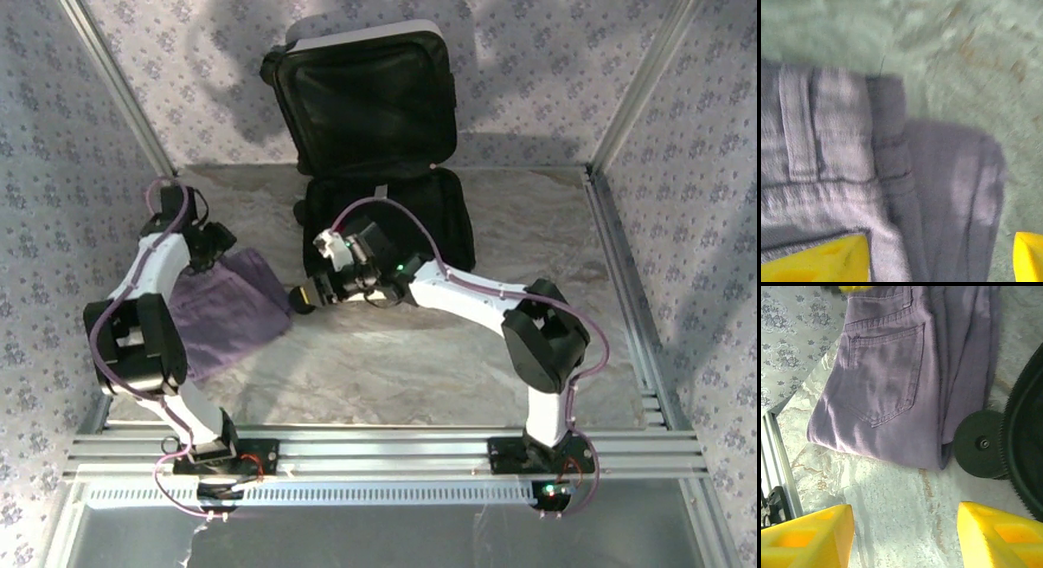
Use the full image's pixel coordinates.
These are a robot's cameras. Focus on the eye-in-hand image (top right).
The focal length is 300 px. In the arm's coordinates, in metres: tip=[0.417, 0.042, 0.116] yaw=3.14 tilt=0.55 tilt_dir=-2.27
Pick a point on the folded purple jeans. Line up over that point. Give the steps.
Folded purple jeans: at (802, 168)
Spot straight below the gripper: (890, 199)
Offset right in the image ≈ -0.043 m
Offset up in the image ≈ 0.019 m
Image right, in the arm's axes = (cos(yaw), sin(yaw)) = (cos(3.14), sin(3.14)) = (-1.000, 0.002)
Image up, in the arm's axes = (-sin(yaw), cos(yaw)) = (-0.002, -1.000)
Move = offset right × image right + offset up × image up = -0.043 × (-1.000, 0.002) + 0.019 × (-0.002, -1.000) = (0.043, -0.019) m
New position = tip + move = (0.417, 0.042) + (0.043, -0.019) = (0.460, 0.023) m
Length of the move = √(0.043² + (-0.019)²) = 0.047 m
Lined up to begin with (within 0.02 m)? 0.047 ≥ 0.02, so no
